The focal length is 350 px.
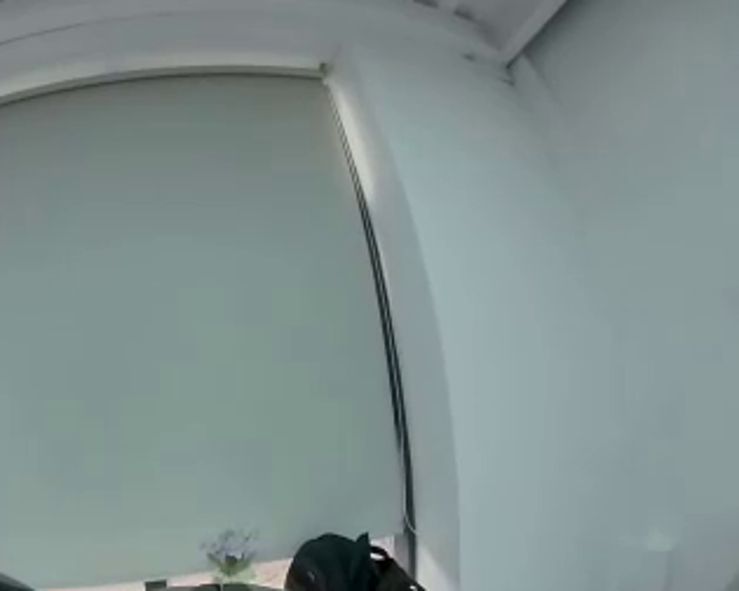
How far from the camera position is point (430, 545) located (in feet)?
3.423

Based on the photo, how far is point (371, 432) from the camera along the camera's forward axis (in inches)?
45.70

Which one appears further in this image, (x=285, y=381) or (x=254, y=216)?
(x=254, y=216)

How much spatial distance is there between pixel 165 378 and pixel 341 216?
0.856 m

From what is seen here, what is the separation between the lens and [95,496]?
0.676m

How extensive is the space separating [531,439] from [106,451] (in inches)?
53.30

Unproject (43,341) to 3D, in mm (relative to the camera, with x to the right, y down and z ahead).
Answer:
(-935, 71, 752)

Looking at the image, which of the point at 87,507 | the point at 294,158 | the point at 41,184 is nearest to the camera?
the point at 87,507

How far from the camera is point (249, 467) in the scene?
929 millimetres

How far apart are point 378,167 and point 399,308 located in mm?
508

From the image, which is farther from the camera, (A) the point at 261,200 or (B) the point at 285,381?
(A) the point at 261,200

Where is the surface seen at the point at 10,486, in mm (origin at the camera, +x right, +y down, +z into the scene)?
(-998, 495, 552)

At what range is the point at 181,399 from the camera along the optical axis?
899mm

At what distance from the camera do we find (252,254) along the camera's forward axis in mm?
1161

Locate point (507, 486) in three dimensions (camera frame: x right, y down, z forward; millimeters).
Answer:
(476, 559, 1064)

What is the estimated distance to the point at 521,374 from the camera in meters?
1.214

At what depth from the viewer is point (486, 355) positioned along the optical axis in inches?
45.82

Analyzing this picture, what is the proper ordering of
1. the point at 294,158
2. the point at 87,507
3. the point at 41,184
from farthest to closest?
1. the point at 294,158
2. the point at 41,184
3. the point at 87,507

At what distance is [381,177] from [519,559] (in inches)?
53.98

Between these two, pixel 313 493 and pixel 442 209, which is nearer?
pixel 313 493

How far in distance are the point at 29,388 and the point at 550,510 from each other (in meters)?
1.768

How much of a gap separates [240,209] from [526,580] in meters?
1.603

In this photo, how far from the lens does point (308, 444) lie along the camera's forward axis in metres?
1.042
